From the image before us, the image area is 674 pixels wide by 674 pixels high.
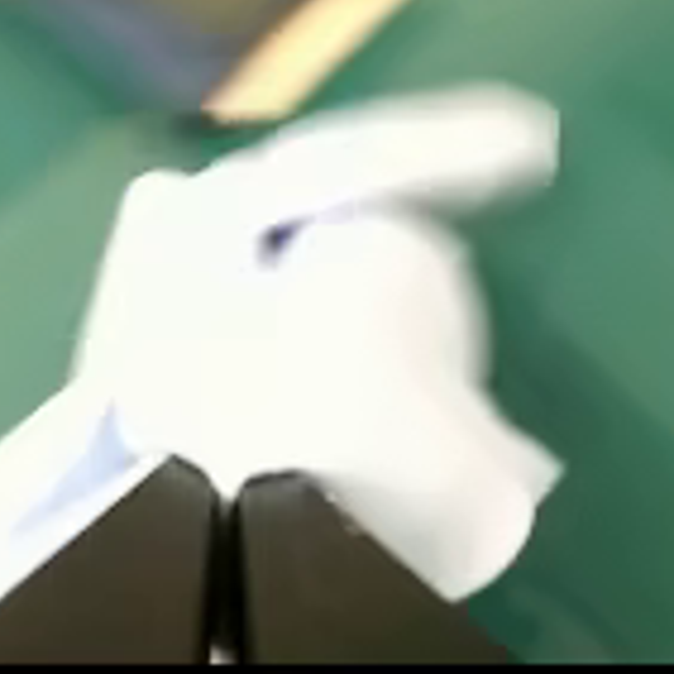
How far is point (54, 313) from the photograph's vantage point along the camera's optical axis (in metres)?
0.619

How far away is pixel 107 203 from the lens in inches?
25.31

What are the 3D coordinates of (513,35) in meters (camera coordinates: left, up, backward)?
(-0.097, 0.166, -0.634)

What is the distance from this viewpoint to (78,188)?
65.1cm

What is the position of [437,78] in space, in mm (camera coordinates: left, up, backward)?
(-55, 142, -631)

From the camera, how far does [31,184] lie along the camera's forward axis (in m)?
0.659

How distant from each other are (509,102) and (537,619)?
0.884 feet

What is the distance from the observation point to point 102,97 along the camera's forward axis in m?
0.677

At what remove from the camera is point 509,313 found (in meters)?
0.559

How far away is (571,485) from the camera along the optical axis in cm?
51.9

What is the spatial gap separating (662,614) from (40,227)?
1.255 ft

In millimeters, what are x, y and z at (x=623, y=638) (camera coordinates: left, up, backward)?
(-115, -121, -481)

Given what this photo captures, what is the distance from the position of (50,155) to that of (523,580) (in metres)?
0.364

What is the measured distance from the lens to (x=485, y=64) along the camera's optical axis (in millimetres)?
628

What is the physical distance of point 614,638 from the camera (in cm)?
48.2

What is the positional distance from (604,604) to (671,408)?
0.312ft

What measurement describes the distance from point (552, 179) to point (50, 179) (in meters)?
0.285
